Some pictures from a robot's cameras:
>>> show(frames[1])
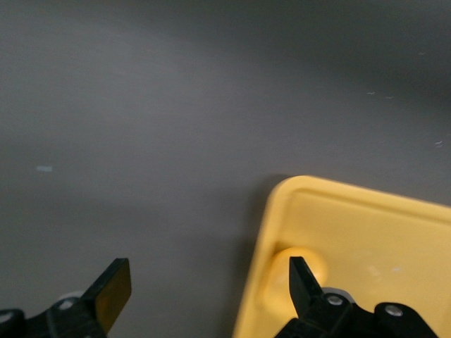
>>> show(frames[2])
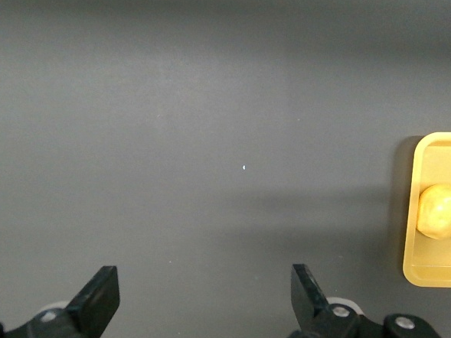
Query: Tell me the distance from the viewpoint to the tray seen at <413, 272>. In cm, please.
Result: 50.7 cm
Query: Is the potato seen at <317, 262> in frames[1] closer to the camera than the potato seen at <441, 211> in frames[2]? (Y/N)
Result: Y
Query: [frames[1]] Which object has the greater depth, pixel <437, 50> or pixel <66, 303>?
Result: Pixel <437, 50>
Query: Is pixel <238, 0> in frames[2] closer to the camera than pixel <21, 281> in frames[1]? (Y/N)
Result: N
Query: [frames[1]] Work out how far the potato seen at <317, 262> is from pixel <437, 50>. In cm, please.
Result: 28.0 cm
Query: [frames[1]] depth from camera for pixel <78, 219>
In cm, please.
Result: 34.2 cm
